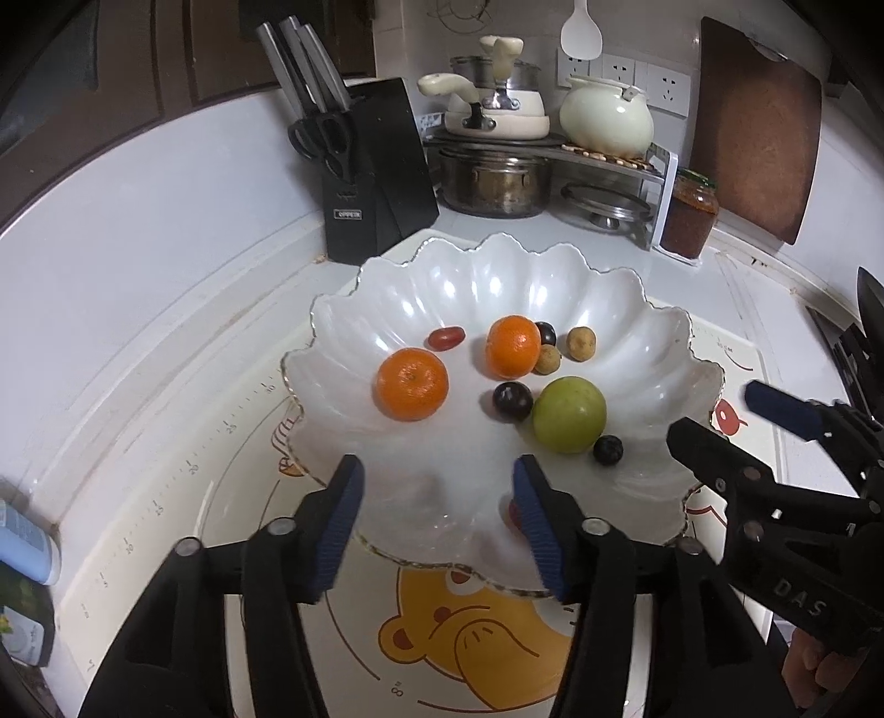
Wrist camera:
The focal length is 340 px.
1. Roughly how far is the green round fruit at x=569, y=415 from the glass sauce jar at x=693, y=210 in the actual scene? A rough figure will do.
454 millimeters
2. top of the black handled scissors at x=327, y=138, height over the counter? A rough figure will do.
195 millimeters
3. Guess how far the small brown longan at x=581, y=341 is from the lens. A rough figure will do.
252 millimeters
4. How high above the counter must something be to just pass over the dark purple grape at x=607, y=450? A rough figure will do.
24 millimeters
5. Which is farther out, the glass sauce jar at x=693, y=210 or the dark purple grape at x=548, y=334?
The glass sauce jar
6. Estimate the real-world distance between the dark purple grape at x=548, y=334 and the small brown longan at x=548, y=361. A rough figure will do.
28 millimeters
